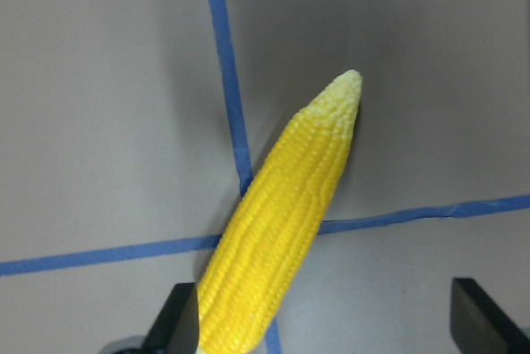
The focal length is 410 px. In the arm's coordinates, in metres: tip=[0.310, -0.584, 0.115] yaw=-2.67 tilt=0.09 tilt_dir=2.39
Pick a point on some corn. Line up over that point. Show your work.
Corn: pixel (277, 228)
Going straight down, the gripper lands at: (305, 209)
Offset right in the image ~ -0.017 m
Offset up in the image ~ -0.011 m
Image right, in the arm's axes = (cos(yaw), sin(yaw)) = (cos(-2.67), sin(-2.67)) = (-0.891, -0.454)
Image up, in the arm's axes = (-sin(yaw), cos(yaw)) = (0.454, -0.891)
Move = offset right * image right + offset up * image up = -0.017 * (-0.891, -0.454) + (-0.011) * (0.454, -0.891) = (0.010, 0.018) m
Goal = tip + move = (0.310, -0.584) + (0.010, 0.018) = (0.320, -0.566) m
Length of the move = sqrt(0.010**2 + 0.018**2) = 0.021 m
Lined up before moving (within 0.02 m)? 0.021 >= 0.02, so no
